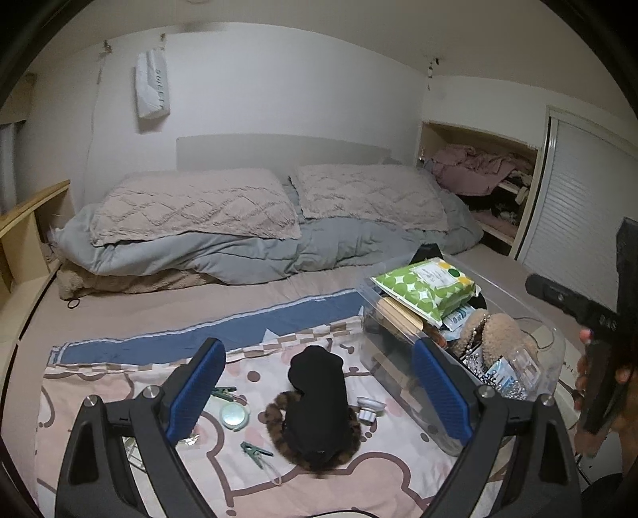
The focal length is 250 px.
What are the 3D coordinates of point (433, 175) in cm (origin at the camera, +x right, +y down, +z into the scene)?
(73.0, -60.6, 130.7)

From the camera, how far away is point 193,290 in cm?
64.5

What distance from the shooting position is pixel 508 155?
3.112 feet

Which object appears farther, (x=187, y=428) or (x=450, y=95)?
(x=450, y=95)

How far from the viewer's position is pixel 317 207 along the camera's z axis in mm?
832

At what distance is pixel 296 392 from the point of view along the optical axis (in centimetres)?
38.6

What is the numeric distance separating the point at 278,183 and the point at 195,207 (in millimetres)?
331

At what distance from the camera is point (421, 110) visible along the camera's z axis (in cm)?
122.9

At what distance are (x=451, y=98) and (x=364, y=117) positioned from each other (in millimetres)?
583

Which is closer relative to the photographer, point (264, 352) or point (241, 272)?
point (264, 352)

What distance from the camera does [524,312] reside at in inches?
13.43

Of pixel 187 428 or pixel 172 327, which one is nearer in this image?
pixel 187 428

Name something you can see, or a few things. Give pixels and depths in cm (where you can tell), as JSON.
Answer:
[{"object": "patterned cloth", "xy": [398, 477]}, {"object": "green clip", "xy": [255, 452], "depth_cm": 29.4}, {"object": "grey duvet", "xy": [248, 250], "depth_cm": 69.4}, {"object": "clear plastic bin", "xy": [526, 319]}, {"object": "green dotted wipes pack", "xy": [426, 287], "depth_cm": 36.5}, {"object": "wooden shelf", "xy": [24, 226]}]

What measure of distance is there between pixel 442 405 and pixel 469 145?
1.712 m

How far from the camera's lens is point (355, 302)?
2.118 ft

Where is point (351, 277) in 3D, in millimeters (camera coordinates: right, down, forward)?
(115, 16, 781)

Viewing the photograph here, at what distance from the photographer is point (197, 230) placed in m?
0.627

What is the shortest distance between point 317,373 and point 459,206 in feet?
3.651
